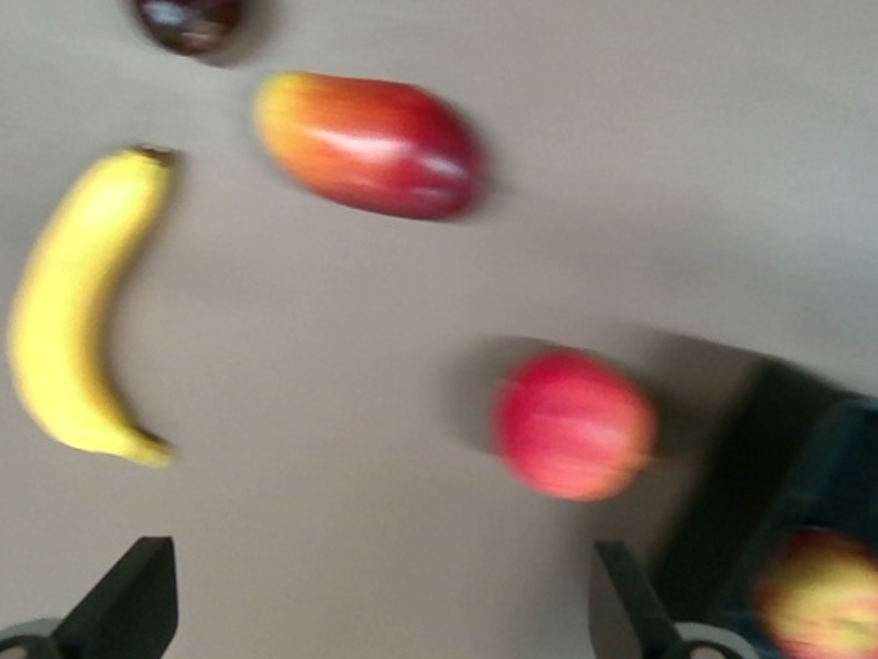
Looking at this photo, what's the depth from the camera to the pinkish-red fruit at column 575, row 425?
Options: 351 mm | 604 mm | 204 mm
351 mm
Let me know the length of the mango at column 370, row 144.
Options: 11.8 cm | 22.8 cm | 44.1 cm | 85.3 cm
11.8 cm
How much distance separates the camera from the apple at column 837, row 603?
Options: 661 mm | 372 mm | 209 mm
372 mm
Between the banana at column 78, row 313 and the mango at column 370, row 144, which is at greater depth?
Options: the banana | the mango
the banana
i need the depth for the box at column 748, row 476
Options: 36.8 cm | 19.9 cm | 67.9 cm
36.8 cm
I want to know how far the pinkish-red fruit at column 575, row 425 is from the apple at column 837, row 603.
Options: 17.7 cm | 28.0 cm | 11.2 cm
17.7 cm
